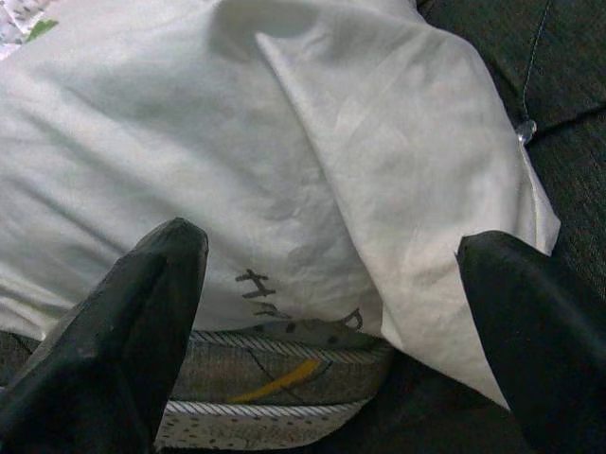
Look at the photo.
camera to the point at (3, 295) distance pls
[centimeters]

20.3 centimeters

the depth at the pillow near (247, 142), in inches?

6.6 inches

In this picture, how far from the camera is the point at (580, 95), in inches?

8.6 inches

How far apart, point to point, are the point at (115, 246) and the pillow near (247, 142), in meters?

0.082 meters

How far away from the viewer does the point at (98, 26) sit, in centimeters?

19.6 centimeters

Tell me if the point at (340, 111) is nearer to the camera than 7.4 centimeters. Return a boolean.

False

